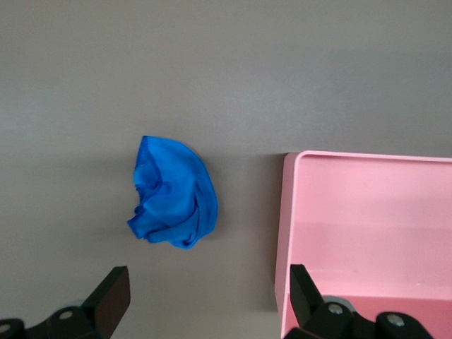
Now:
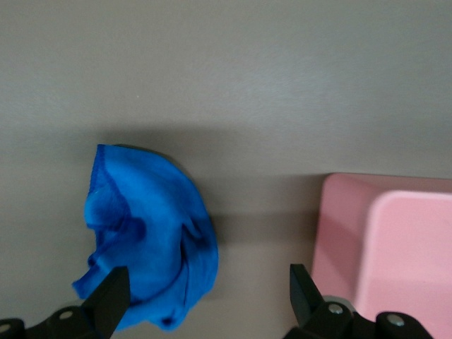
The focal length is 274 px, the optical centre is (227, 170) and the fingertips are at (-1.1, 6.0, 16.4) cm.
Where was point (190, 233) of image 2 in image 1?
[199, 189]
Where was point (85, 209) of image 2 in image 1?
[134, 175]
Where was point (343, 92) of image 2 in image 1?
[293, 101]
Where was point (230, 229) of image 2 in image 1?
[225, 190]
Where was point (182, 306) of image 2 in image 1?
[196, 232]
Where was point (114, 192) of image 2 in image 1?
[152, 165]
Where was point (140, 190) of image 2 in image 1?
[169, 163]
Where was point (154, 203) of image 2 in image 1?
[177, 170]
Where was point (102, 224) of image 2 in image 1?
[146, 184]
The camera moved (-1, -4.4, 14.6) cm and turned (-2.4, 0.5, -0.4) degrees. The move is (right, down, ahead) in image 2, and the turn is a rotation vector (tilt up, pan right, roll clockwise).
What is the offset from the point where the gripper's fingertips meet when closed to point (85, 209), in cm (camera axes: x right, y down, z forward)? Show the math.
In image 1: (134, 175)
Lens distortion: small
Corrected for the turn = (134, 175) rotated by (2.4, -0.5, 0.4) degrees = (131, 163)
Parallax in x = 131 - 85 = 46 px
Pixels from centre = 131 - 227 = -96 px
Depth = (focal length × move right - pixels from centre × move ahead) / parallax = (274 × (-1) - (-96) × 14.6) / 46 = (-274 - (-1401.6)) / 46 = 1127.6 / 46 = 24.5 cm
Right of the camera ≈ -12.8 cm
Down from the camera ≈ 3.5 cm
Offset = (right, down, depth) - fingertips = (-12.8, 3.5, 24.5) - (-1.1, 6.0, 16.4) = (-11.7, -2.5, 8.1) cm
Between the fingers? no
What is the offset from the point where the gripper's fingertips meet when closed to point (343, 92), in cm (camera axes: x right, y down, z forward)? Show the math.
In image 1: (293, 101)
Lens distortion: small
Corrected for the turn = (293, 101) rotated by (2.4, -0.5, 0.4) degrees = (292, 89)
Parallax in x = 292 - 343 = -51 px
Pixels from centre = 292 - 227 = 65 px
Depth = (focal length × move right - pixels from centre × move ahead) / parallax = (274 × (-1) - 65 × 14.6) / (-51) = (-274 - 949) / (-51) = -1223 / (-51) = 24.0 cm
Right of the camera = (x - centre x) × depth / focal length = (343 - 227) × 24.0 / 274 = 10.2 cm
Down from the camera = (y - centre y) × depth / focal length = (92 - 170) × 24.0 / 274 = -6.8 cm
Offset = (right, down, depth) - fingertips = (10.2, -6.8, 24.0) - (-1.1, 6.0, 16.4) = (11.3, -12.8, 7.6) cm
Between the fingers? no
